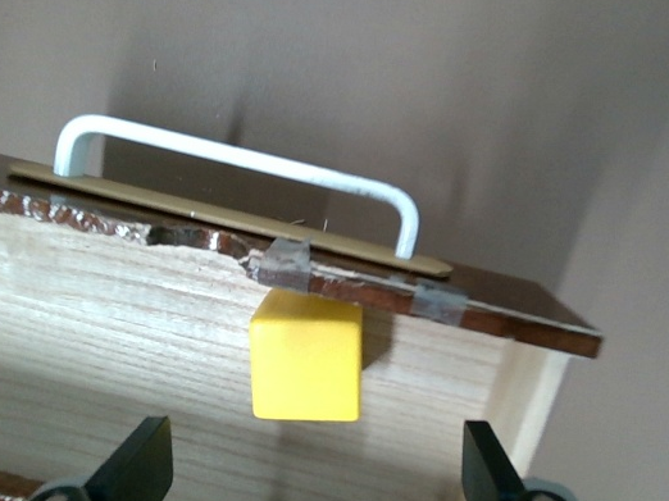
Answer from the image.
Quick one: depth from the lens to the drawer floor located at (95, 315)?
The range from the camera to the drawer floor located at (95, 315) is 282 millimetres.
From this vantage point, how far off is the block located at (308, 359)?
The block located at (308, 359) appears at a camera distance of 221 millimetres.
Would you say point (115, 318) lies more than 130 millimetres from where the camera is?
yes
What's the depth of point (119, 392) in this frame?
The camera depth at point (119, 392) is 293 millimetres.
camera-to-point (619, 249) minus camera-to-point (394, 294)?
The additional distance from the camera to point (619, 249), beyond point (394, 294), is 175 millimetres.
